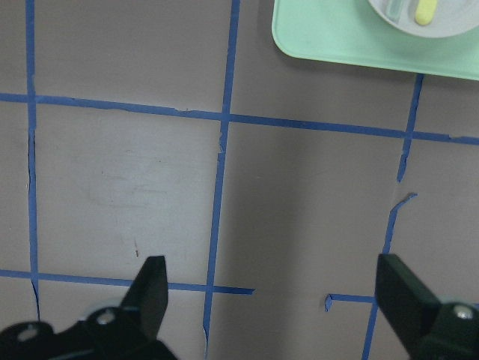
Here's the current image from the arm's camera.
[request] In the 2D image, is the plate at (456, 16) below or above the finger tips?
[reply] above
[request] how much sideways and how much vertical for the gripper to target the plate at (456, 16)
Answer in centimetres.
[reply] 23.5 centimeters to the right; 17.4 centimeters up
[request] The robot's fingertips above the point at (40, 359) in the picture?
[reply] yes
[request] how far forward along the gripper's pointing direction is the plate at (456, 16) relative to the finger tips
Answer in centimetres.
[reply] about 30.5 centimeters
